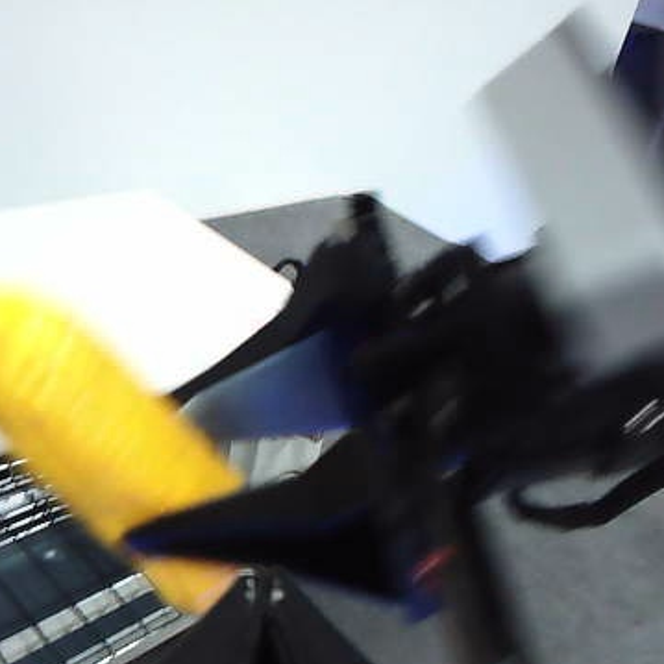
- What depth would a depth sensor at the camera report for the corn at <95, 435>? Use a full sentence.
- As far as I can tell, the corn at <95, 435> is 22.8 cm from the camera.
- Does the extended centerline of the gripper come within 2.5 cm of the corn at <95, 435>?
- no
